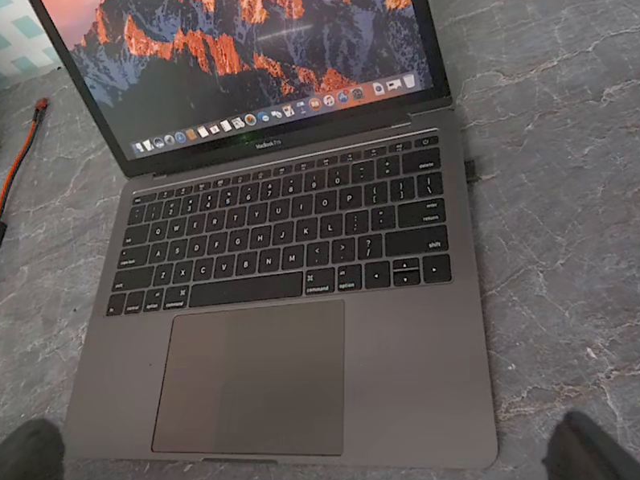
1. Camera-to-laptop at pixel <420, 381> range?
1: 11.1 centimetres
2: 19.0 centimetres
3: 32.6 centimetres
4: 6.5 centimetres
3
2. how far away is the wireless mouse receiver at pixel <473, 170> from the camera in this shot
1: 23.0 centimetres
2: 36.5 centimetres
2
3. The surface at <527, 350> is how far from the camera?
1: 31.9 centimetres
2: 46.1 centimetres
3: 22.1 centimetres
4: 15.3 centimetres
1
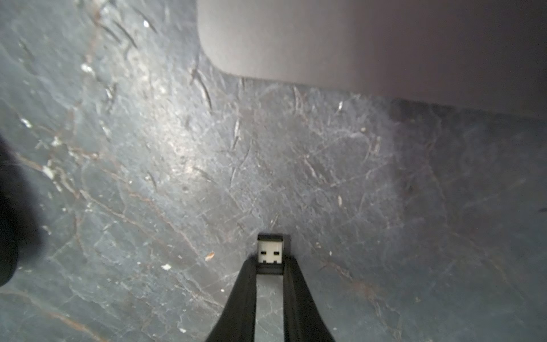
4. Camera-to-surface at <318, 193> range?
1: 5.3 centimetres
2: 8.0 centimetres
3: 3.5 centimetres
2
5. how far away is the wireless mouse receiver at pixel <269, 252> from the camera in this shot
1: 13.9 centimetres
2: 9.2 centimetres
2
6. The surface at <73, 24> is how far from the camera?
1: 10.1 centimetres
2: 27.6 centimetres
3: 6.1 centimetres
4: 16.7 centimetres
3
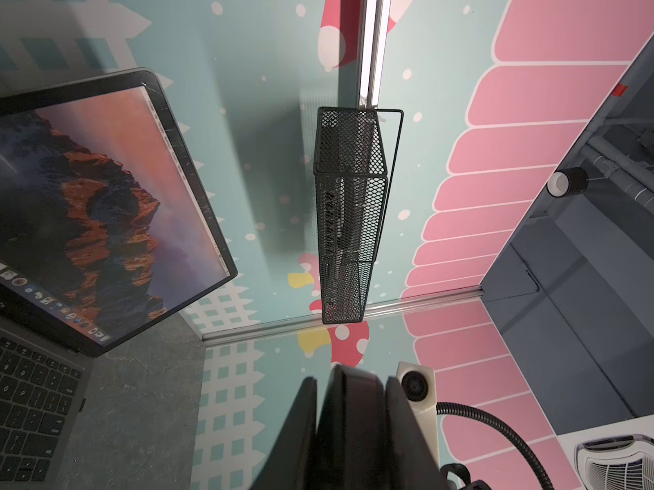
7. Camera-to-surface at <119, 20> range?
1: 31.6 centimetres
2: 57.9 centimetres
1
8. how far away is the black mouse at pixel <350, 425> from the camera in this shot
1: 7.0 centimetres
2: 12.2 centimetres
1
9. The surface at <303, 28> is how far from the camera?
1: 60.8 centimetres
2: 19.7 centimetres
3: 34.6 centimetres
3
